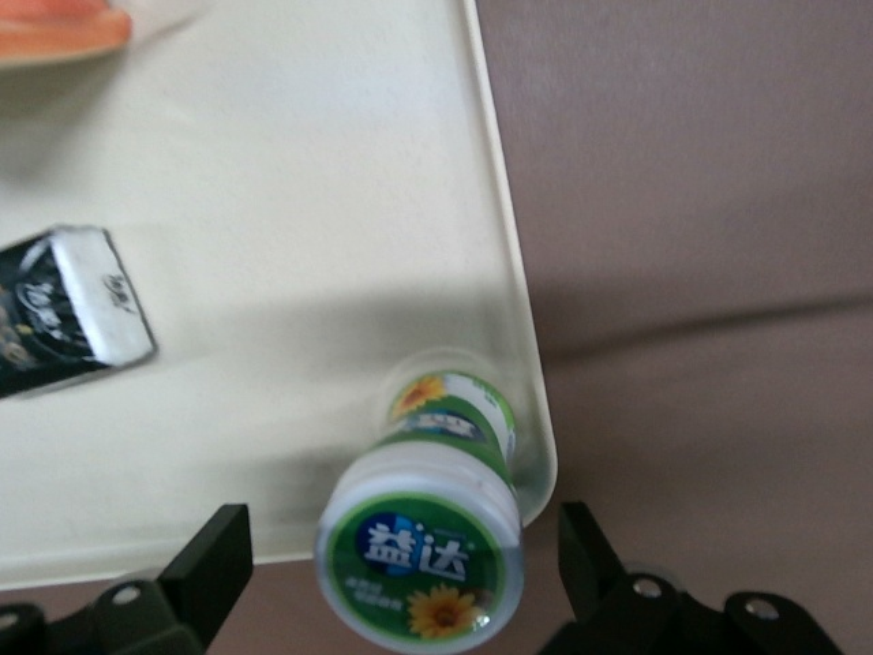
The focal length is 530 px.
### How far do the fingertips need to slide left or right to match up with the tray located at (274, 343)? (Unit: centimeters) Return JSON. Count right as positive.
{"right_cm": -5.8}

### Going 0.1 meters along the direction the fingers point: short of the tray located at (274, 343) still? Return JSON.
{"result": false}

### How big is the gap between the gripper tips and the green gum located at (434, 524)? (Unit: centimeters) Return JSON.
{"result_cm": 3.4}

